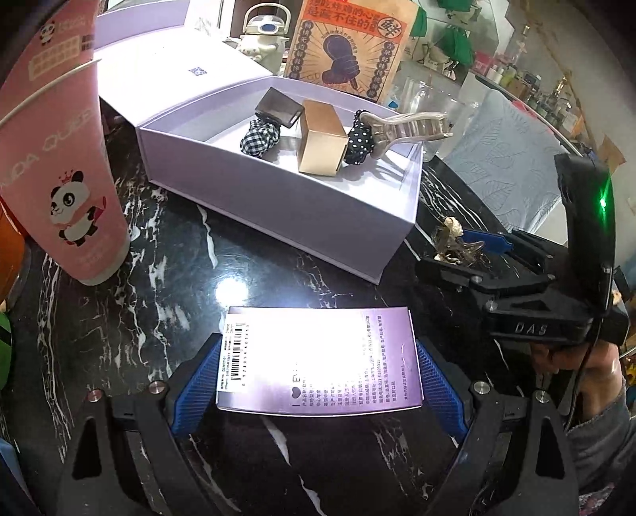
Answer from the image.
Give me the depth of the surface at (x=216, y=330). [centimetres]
12.7 cm
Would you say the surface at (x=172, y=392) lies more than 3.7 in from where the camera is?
No
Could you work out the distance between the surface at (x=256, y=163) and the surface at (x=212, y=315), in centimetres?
9.1 cm
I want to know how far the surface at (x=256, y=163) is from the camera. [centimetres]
12.8 cm
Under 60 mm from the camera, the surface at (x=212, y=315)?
No
